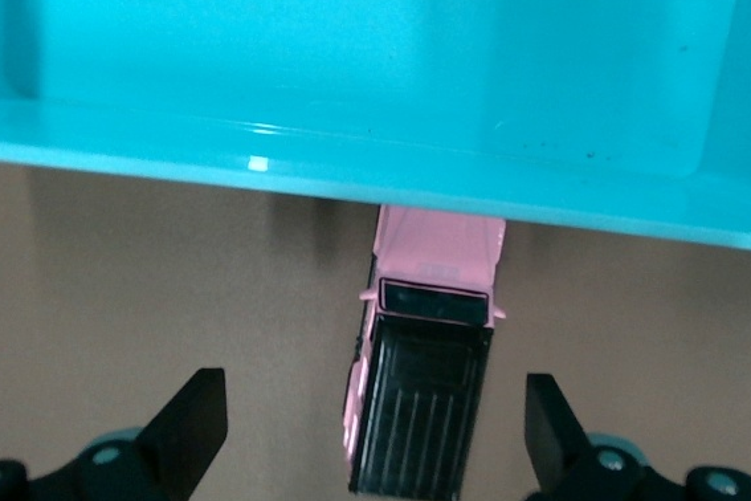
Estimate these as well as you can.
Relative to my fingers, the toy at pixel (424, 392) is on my right.
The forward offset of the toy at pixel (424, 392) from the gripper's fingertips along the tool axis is 1 cm.
